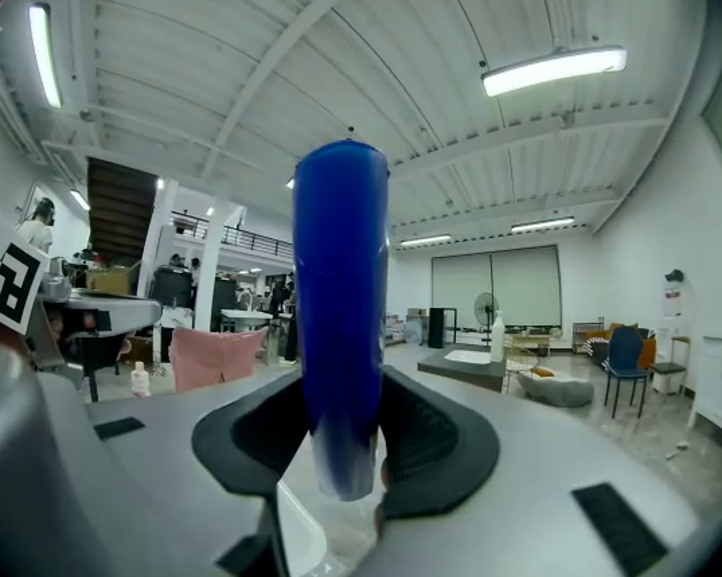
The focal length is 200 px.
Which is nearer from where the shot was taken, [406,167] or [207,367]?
[207,367]

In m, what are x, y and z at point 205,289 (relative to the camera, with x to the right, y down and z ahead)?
(-2.233, 0.071, 2.466)

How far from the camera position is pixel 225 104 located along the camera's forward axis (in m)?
1.264

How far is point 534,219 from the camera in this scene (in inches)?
131.63

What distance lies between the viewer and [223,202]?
2.609 m

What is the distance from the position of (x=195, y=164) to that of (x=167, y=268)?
161.5 cm

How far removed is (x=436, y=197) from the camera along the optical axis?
310.6cm

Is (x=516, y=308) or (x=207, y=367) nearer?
(x=207, y=367)

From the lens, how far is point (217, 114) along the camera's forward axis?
1.373 m

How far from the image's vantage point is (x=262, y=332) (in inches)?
53.00

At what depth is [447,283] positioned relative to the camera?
5.335m

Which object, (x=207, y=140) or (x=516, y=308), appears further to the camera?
(x=516, y=308)

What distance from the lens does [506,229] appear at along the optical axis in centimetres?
404.4

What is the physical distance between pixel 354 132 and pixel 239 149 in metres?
1.512

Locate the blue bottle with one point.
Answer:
(342,330)

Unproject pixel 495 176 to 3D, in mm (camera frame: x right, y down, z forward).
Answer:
(1949, -1528, 2351)

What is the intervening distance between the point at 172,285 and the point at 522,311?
22.788 feet

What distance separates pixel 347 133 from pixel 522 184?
2.698 metres
